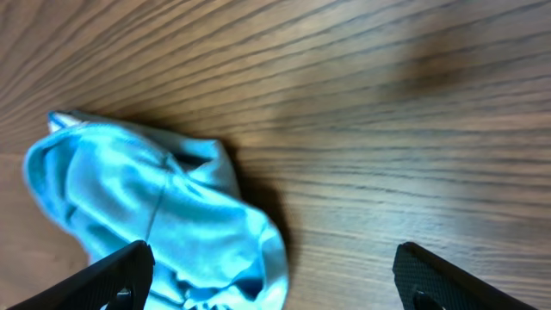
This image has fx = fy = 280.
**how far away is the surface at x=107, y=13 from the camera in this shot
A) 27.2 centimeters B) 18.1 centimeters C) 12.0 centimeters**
B) 18.1 centimeters

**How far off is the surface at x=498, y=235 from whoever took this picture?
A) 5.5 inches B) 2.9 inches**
A) 5.5 inches

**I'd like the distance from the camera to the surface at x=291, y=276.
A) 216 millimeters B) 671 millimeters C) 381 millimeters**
A) 216 millimeters

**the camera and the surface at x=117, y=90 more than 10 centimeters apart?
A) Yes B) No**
A) Yes

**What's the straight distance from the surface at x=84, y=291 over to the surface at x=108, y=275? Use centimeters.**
0.8 centimeters

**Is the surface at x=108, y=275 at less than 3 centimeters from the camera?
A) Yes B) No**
B) No

